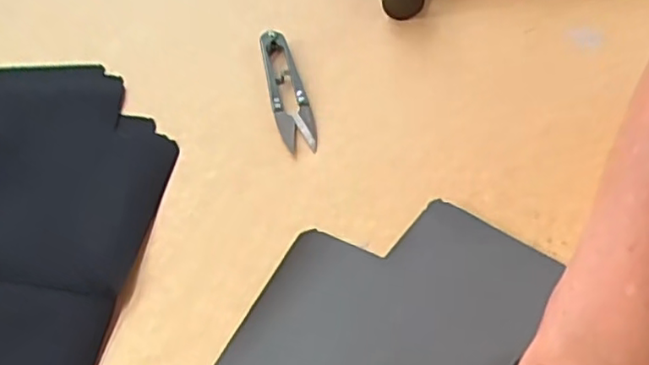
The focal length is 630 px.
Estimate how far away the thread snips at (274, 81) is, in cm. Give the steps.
Edges: (275, 30), (312, 152)
Actual size ≈ 8.1 cm
Apparent size = √((312 - 275)² + (152 - 30)²) = 127 px
Distance from the camera = focal length · actual size / apparent size = 630 · 8.1 / 127 = 40.2 cm
